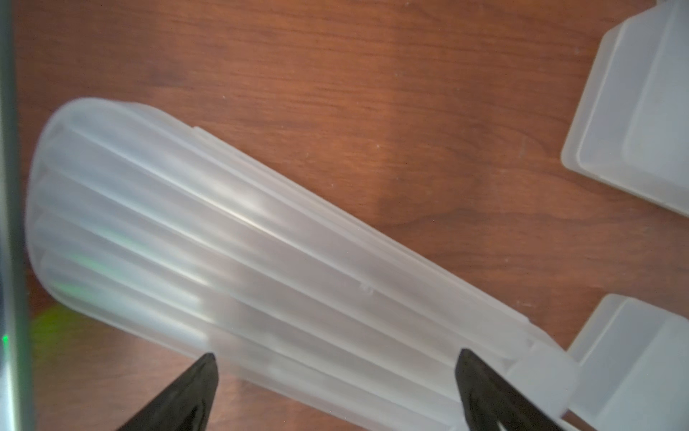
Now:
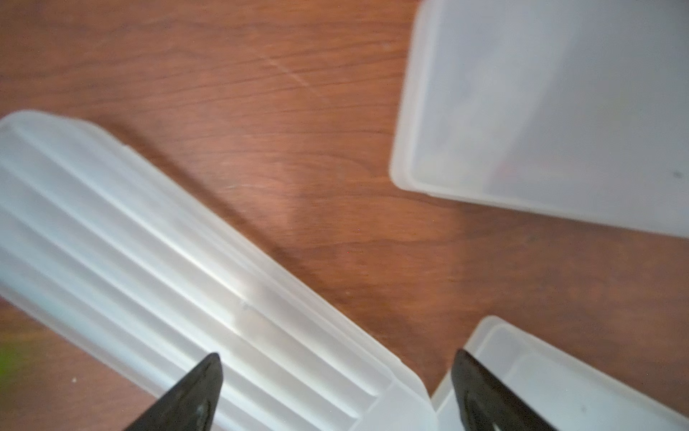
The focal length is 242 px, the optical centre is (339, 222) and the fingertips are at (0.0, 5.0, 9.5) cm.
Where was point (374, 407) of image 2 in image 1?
[514, 369]
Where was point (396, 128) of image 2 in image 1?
[572, 119]
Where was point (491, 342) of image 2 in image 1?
[620, 317]
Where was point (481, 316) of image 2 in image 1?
[604, 293]
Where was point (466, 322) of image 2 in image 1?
[591, 298]
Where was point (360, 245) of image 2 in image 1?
[526, 216]
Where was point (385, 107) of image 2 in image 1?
[568, 100]
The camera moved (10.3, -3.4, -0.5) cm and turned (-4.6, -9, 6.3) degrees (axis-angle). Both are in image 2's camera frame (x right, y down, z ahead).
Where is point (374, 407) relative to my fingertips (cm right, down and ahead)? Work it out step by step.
In image 1: (514, 369)
Lens distortion: small
Without the rotation = (514, 369) rotated by (4.6, 9, -6.3) degrees = (586, 339)
Parallax in x = 586 - 374 = 212 px
Pixels from centre = 586 - 339 = 247 px
Depth = (focal length * move right - pixels from centre * move ahead) / parallax = (242 * 10.3 - 247 * (-0.5)) / 212 = (2492.6 - (-123.5)) / 212 = 2616.1 / 212 = 12.3 cm
Right of the camera ≈ 1.8 cm
Down from the camera ≈ 8.8 cm
Offset = (right, down, depth) - fingertips = (1.8, 8.8, 12.3) - (0.0, 5.0, 9.5) = (1.8, 3.8, 2.8) cm
If I closed now, would that point be between the fingertips? no
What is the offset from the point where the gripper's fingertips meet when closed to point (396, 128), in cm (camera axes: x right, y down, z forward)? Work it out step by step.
In image 1: (572, 119)
Lens distortion: small
Without the rotation = (572, 119) rotated by (4.6, 9, -6.3) degrees = (656, 38)
Parallax in x = 656 - 396 = 260 px
Pixels from centre = 656 - 339 = 317 px
Depth = (focal length * move right - pixels from centre * move ahead) / parallax = (242 * 10.3 - 317 * (-0.5)) / 260 = (2492.6 - (-158.5)) / 260 = 2651.1 / 260 = 10.2 cm
Right of the camera ≈ 2.4 cm
Down from the camera ≈ -3.7 cm
Offset = (right, down, depth) - fingertips = (2.4, -3.7, 10.2) - (0.0, 5.0, 9.5) = (2.4, -8.7, 0.7) cm
If I closed now, would that point be between the fingertips? no
